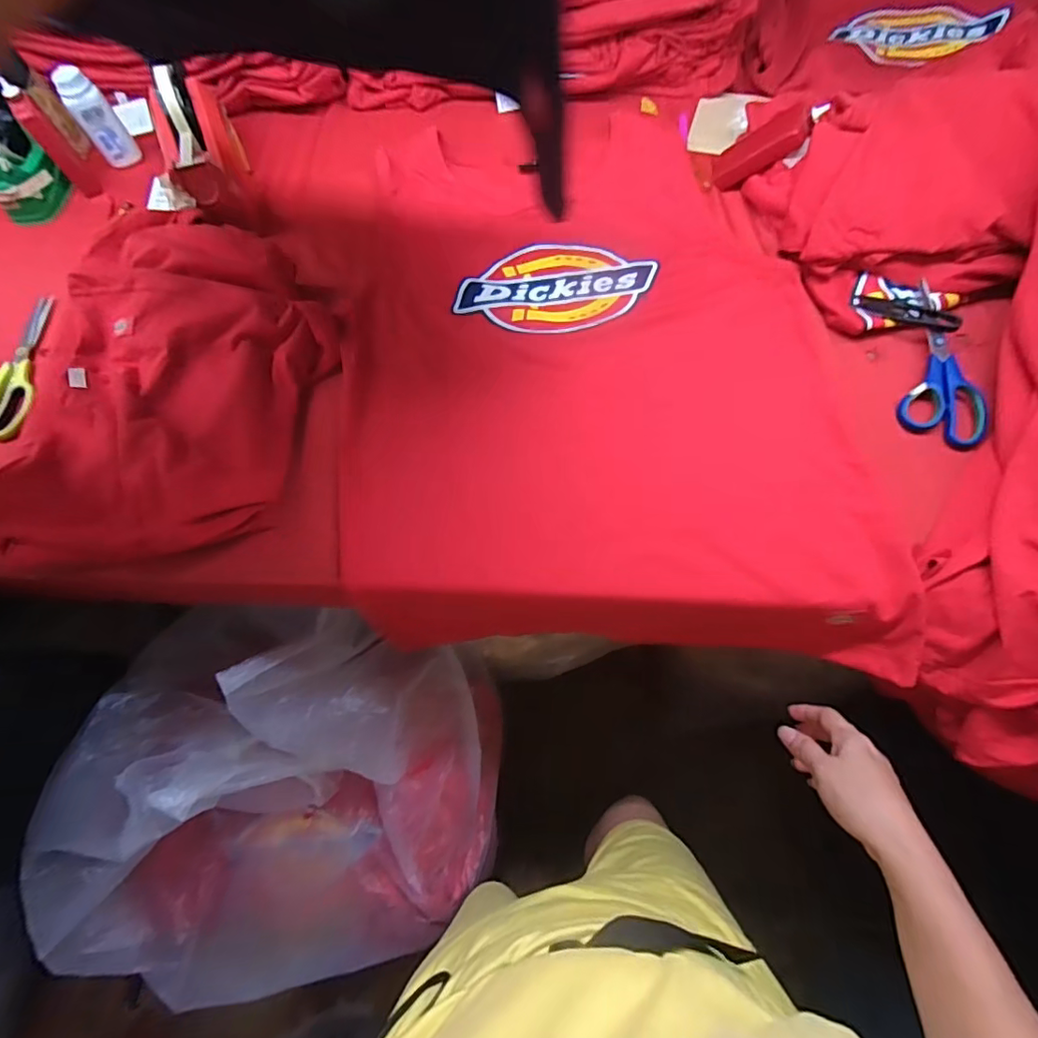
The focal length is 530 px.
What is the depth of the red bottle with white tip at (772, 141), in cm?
60.4
